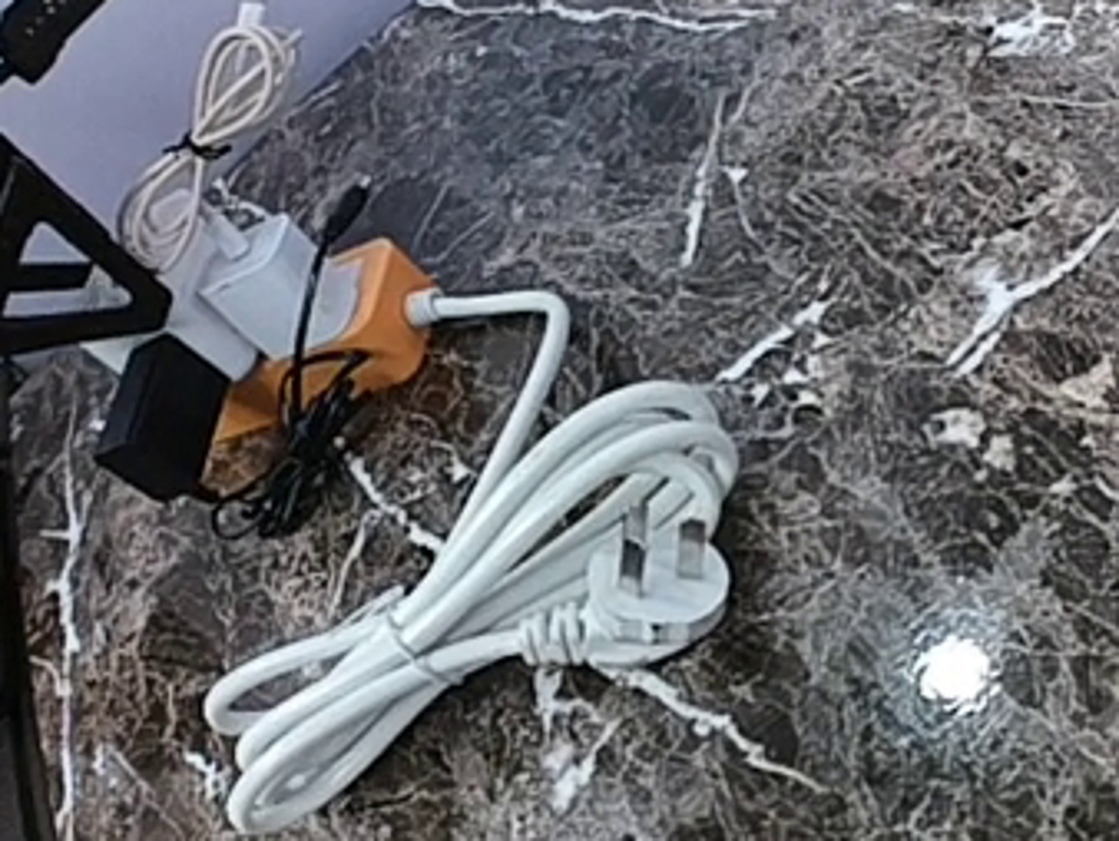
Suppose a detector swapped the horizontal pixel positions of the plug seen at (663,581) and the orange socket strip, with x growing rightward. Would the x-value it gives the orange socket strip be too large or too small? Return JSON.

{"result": "too large"}

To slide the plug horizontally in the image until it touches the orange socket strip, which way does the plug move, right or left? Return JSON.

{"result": "left"}

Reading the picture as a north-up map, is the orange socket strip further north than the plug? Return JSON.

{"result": "yes"}

